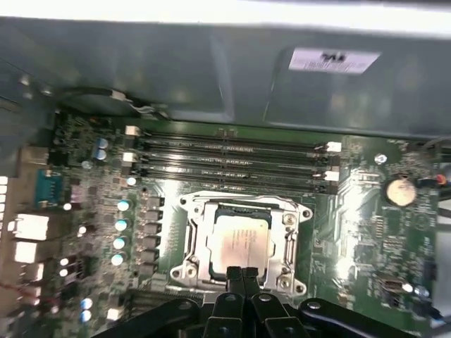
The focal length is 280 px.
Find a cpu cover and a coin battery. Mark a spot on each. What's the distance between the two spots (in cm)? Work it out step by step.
Cpu cover: at (198, 243), depth ≈ 21.0 cm
Coin battery: at (401, 191), depth ≈ 20.2 cm
Gap across the image ≈ 15.4 cm
Depth gap = 21.0 - 20.2 = 0.8 cm
Total distance = √(gap across the image² + depth gap²) = √(15.4² + 0.8²) = 15.4 cm
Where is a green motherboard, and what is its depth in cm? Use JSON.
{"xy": [359, 233], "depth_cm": 20.8}
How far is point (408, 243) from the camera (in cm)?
20.5
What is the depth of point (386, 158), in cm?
20.9
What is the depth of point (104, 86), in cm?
17.0
